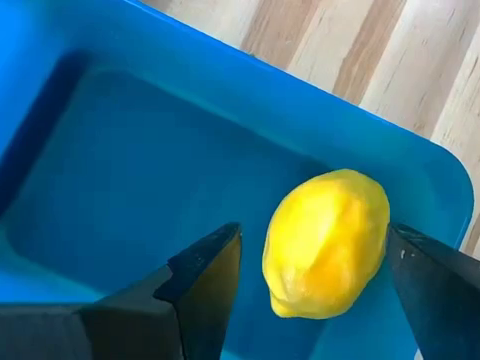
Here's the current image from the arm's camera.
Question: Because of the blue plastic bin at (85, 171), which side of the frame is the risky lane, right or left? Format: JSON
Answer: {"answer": "left"}

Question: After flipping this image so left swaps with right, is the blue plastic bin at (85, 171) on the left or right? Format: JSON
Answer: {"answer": "right"}

